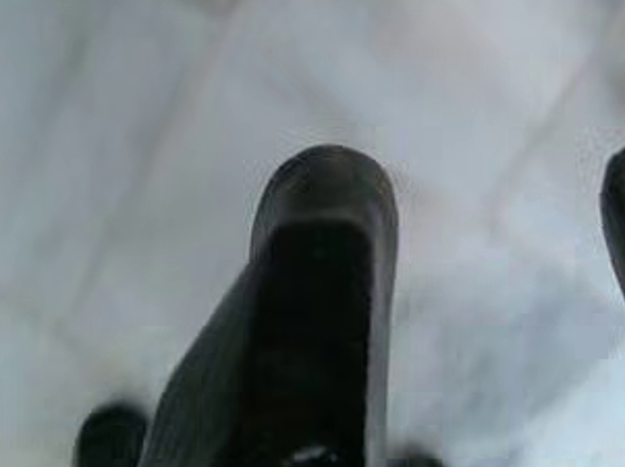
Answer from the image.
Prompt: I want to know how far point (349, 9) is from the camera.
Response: around 69.2 centimetres

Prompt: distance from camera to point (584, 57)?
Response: around 66.5 centimetres

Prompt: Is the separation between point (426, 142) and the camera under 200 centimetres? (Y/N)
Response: Y

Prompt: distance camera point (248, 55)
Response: around 70.0 centimetres

